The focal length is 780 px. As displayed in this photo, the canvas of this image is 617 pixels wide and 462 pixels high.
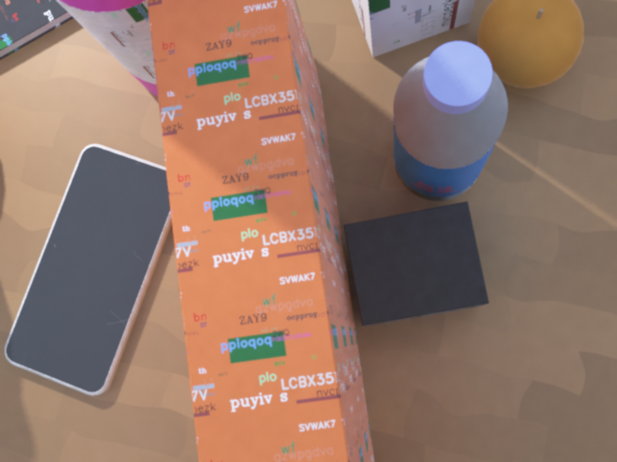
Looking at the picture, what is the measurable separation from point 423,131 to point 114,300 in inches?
9.75

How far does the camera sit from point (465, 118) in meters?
0.365

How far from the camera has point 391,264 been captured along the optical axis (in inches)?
17.71

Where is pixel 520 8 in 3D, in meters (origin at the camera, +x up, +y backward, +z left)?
(0.132, -0.460, -0.126)

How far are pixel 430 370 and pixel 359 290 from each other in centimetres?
8.6

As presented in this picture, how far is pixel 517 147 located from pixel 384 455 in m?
0.217

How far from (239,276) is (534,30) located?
0.252 meters

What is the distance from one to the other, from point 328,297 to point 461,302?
0.460 ft

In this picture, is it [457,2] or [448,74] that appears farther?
[457,2]

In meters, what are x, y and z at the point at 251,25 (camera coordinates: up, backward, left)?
(0.088, -0.334, 0.025)

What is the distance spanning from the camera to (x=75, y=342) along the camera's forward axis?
0.514 metres

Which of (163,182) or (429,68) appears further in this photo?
(163,182)

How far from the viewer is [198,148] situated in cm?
32.9

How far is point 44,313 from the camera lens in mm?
519

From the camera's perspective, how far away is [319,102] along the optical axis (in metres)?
0.490

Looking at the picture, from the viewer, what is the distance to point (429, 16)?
48.8cm

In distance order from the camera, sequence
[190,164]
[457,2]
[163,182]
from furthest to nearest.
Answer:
[163,182] > [457,2] > [190,164]

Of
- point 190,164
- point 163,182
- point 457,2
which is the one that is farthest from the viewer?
point 163,182

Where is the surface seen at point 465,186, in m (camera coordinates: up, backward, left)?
(0.027, -0.480, -0.097)

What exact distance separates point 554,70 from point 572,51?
1.5 cm

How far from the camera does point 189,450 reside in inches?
19.88

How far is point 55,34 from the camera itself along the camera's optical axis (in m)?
0.554

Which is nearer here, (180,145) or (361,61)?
(180,145)
